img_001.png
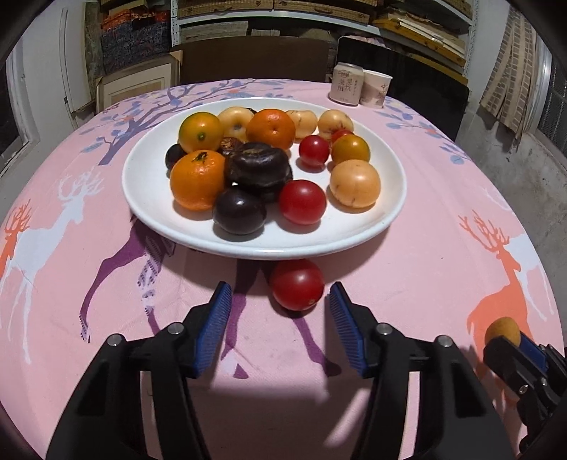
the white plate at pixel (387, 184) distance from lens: 17cm
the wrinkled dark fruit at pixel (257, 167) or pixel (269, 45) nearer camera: The wrinkled dark fruit at pixel (257, 167)
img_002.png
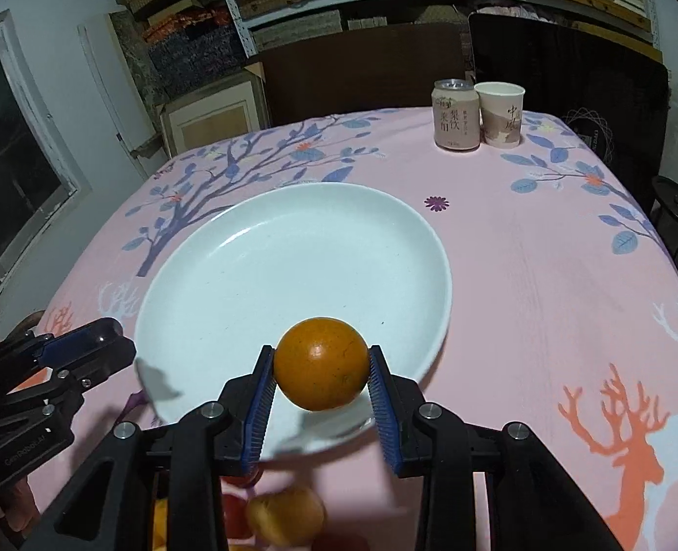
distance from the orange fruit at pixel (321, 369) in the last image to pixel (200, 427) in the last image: 5cm
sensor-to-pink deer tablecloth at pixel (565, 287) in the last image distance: 19cm
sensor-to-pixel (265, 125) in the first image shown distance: 17cm
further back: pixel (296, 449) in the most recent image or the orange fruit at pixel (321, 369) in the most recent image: Pixel (296, 449) in the most recent image
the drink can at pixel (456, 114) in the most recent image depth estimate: 32cm
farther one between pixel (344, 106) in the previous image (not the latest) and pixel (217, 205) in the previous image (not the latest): Pixel (344, 106) in the previous image (not the latest)
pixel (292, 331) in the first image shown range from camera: 11cm
